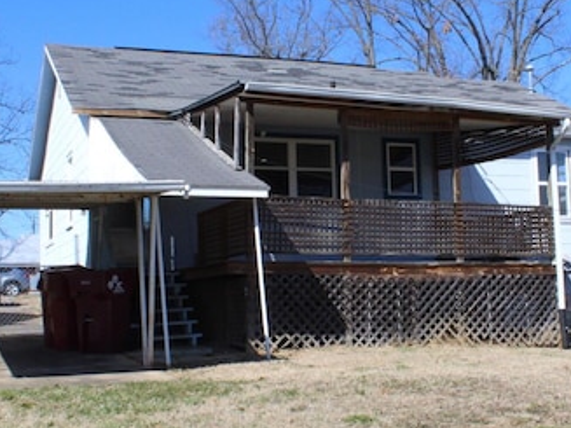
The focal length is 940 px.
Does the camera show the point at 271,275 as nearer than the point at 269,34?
Yes

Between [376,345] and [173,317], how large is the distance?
324 centimetres

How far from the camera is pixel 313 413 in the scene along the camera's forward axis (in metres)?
8.48

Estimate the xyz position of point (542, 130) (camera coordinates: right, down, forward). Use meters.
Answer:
(4.59, -1.50, 16.59)

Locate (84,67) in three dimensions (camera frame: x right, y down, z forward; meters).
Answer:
(-3.85, -2.82, 18.20)

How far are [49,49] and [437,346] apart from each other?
10.1 metres

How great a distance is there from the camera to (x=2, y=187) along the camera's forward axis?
1069 centimetres

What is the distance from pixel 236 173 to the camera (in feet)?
43.9

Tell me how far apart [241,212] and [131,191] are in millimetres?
2672

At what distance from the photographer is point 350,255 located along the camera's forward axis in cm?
1434

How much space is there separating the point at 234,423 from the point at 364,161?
34.0 feet

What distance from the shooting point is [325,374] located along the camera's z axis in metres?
10.9

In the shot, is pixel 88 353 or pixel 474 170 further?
pixel 474 170

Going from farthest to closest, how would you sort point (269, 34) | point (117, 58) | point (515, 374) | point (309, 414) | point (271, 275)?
point (269, 34) > point (117, 58) > point (271, 275) > point (515, 374) > point (309, 414)

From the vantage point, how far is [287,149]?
17229mm

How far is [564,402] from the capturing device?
29.4ft

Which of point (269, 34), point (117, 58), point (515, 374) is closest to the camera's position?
point (515, 374)

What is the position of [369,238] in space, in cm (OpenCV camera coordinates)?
(131, 38, 1463)

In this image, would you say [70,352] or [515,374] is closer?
[515,374]

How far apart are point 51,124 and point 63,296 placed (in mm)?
8120

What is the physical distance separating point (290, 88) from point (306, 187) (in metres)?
3.82

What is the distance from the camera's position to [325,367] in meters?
11.6

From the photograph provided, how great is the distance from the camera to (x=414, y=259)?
50.0 feet
